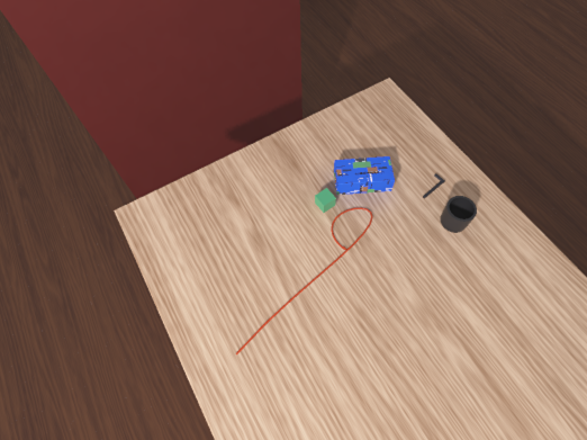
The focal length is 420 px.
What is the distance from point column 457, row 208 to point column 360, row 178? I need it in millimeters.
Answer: 154 millimetres.
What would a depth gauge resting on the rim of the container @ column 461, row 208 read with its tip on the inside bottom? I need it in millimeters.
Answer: 32 millimetres.
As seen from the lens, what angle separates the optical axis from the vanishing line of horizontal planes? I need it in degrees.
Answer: 63 degrees.
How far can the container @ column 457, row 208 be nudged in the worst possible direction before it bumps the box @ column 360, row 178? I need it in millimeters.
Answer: 82 millimetres.
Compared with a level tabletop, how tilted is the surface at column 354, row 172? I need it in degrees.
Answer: 0 degrees.
